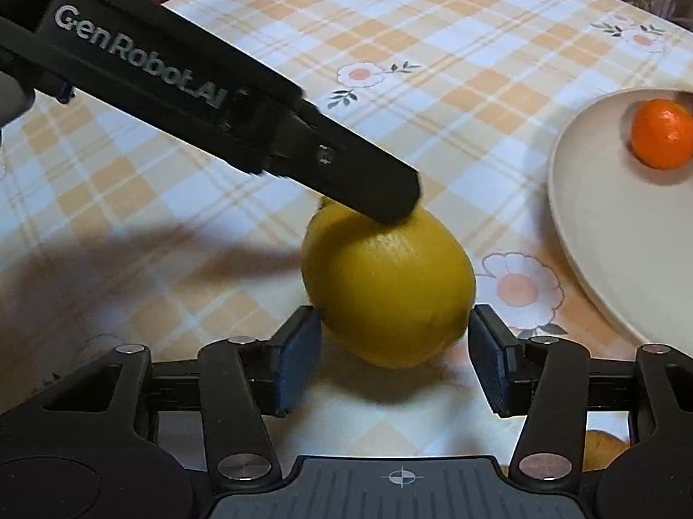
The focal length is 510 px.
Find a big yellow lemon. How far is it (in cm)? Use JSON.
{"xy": [394, 292], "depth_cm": 12.9}
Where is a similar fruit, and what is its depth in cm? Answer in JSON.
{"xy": [665, 131], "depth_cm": 23.5}
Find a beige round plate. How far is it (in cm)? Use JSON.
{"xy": [684, 257], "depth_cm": 21.2}
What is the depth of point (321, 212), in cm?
14.9
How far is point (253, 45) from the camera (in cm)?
34.9
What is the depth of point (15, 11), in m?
0.061
